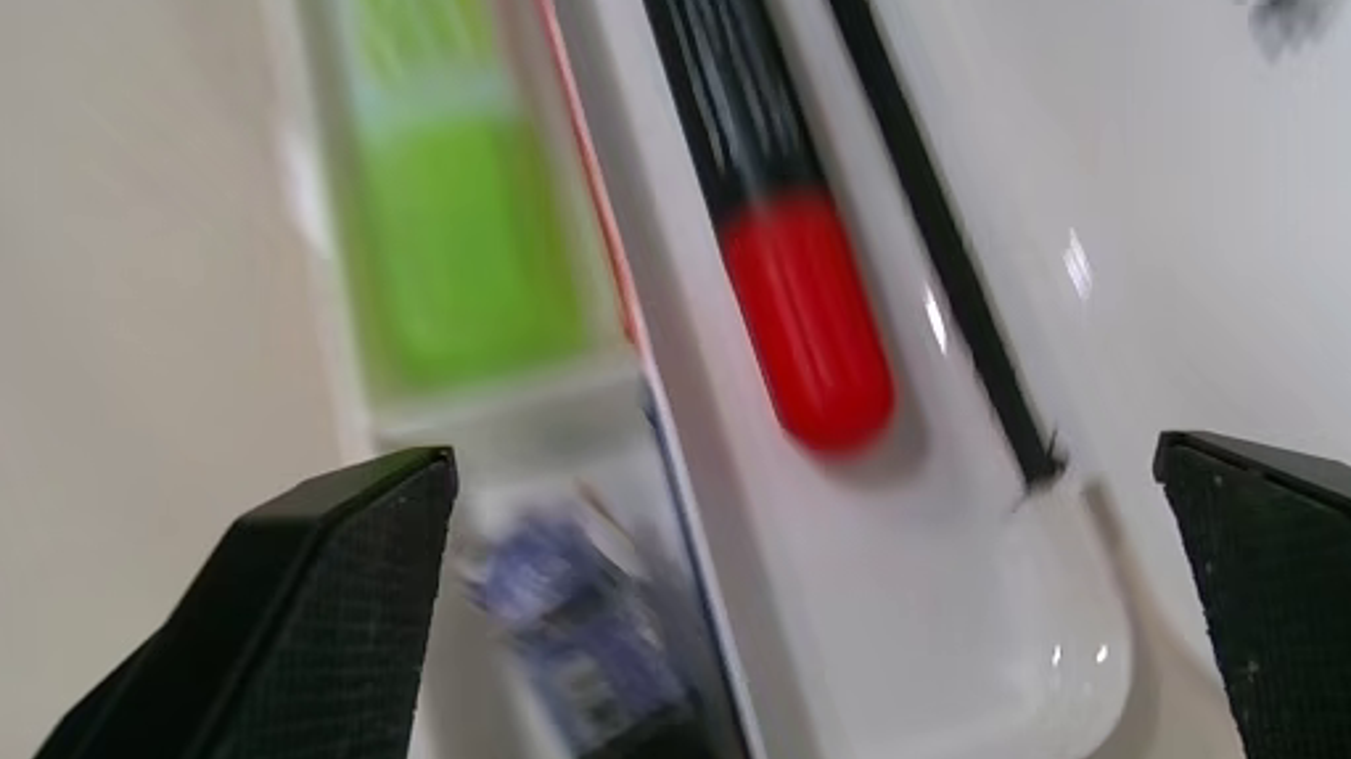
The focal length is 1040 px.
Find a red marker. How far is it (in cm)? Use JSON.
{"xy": [783, 241], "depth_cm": 14.4}
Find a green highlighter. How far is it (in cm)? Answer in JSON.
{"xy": [461, 279], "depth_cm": 14.4}
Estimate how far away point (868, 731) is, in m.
0.134
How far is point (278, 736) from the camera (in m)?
0.064
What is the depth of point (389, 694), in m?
0.084
